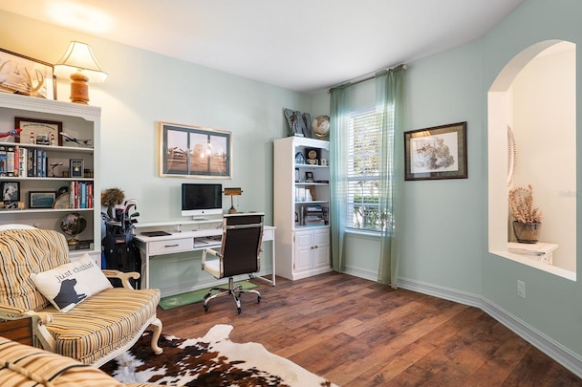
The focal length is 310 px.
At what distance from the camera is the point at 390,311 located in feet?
10.7

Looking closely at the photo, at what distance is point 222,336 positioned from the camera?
2619 millimetres

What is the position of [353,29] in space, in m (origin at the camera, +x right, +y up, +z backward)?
(0.61, 1.61, -3.10)

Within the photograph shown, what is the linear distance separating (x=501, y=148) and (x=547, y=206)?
3.60 feet

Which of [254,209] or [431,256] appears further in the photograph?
[254,209]

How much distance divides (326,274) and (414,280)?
1.25 m

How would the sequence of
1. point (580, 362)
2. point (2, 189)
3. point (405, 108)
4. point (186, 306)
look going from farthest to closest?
point (405, 108) → point (186, 306) → point (2, 189) → point (580, 362)

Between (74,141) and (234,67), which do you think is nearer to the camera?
(74,141)

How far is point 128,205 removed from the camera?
3.21 metres

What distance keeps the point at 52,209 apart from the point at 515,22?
4.37m

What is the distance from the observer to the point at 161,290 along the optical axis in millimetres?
3652

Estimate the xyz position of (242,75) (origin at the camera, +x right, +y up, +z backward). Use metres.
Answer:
(-0.67, 1.63, -4.33)

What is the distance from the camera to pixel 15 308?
168cm

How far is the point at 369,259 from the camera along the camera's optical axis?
4452 millimetres

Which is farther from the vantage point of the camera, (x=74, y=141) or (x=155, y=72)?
(x=155, y=72)

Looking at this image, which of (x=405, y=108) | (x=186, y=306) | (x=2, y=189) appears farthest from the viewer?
(x=405, y=108)

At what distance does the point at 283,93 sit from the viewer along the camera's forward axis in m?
4.90

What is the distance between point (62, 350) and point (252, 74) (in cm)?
369

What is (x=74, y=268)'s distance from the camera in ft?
7.30

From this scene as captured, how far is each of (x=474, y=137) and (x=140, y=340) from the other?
374 cm

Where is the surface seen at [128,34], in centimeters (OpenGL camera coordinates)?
(-166, 162, -320)

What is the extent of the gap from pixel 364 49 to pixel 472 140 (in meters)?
1.55

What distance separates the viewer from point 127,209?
3.22 m
